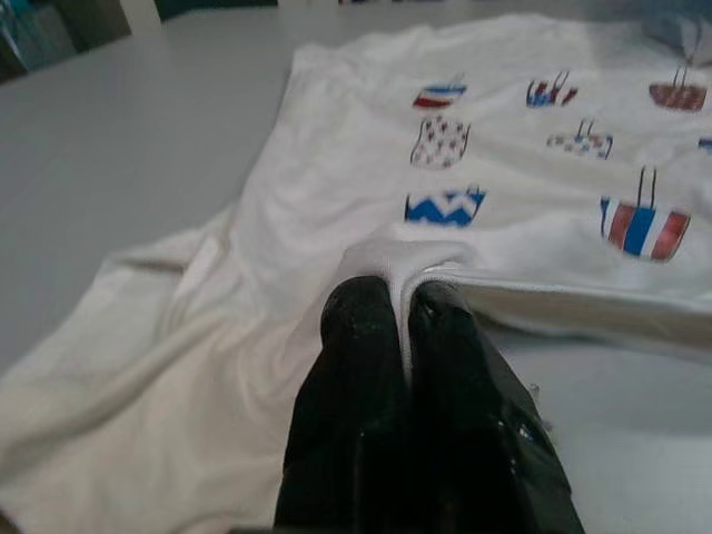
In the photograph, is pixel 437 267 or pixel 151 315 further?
pixel 151 315

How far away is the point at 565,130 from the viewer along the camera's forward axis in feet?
0.95

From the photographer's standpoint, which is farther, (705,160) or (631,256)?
(705,160)

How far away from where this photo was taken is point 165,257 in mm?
221

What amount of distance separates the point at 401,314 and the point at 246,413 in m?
0.08

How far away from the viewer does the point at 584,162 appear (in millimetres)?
253

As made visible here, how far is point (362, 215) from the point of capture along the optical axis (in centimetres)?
23.2

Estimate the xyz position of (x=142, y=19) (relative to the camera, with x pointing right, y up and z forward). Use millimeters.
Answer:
(-440, 514, 918)

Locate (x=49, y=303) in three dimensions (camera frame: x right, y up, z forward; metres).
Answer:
(-0.144, -0.016, 0.210)

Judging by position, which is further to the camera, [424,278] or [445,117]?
[445,117]

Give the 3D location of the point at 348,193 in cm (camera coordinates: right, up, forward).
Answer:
(-0.4, 4.2, 25.1)

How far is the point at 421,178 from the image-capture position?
0.852ft

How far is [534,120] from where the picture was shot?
306 mm

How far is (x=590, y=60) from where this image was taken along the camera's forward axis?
0.39 meters

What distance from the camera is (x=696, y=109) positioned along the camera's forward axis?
0.985 feet

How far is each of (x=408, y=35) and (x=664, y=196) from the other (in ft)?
1.16

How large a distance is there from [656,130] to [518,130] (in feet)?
0.28

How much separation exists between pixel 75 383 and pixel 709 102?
0.40 meters

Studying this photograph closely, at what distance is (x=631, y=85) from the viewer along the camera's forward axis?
0.34 m

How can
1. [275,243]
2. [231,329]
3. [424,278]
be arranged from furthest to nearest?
[275,243] → [231,329] → [424,278]

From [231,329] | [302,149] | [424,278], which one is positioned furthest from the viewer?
[302,149]

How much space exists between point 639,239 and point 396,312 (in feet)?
0.50
